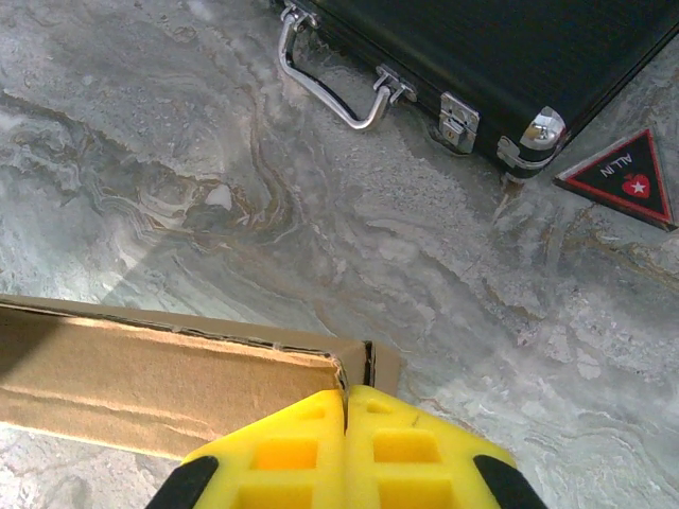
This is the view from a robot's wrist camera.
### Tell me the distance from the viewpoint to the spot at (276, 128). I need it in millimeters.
305 millimeters

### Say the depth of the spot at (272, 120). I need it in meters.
0.308 meters

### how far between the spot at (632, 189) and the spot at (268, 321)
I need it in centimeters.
23.4 centimeters

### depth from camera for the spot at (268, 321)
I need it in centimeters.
26.7 centimeters

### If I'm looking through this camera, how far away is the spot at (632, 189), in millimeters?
241 millimeters

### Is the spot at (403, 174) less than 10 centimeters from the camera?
no

